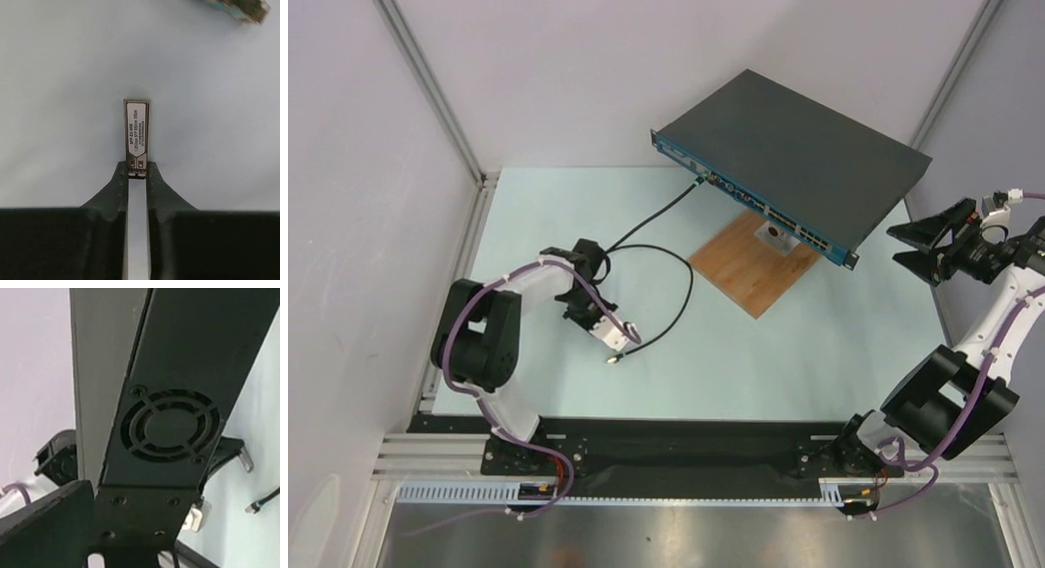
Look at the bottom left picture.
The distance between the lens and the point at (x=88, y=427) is 0.236 m.
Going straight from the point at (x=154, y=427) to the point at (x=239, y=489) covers 0.619 m.
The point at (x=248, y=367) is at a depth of 0.168 m.
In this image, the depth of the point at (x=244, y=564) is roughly 0.753 m.
